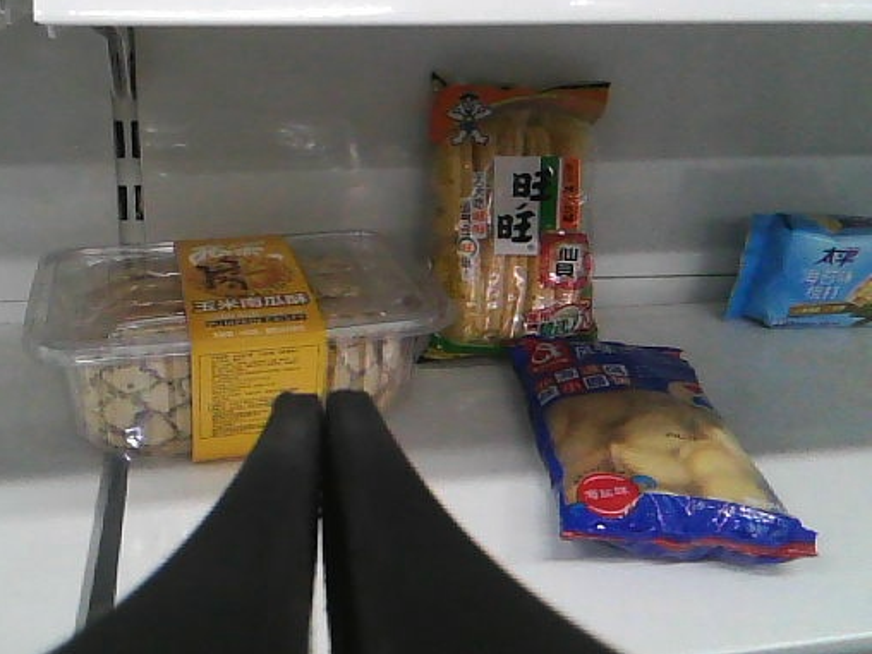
> From where this photo was taken, how far away is the blue snack bag seen at [649, 452]? Reply in plain English.
From where the picture was taken, the blue snack bag seen at [649, 452] is about 45.0 centimetres away.
> In order to align with the blue snack bag seen at [649, 452], should the arm translate left or right? Reply in plain English.
To grasp the blue snack bag seen at [649, 452], the jaws have to slide right.
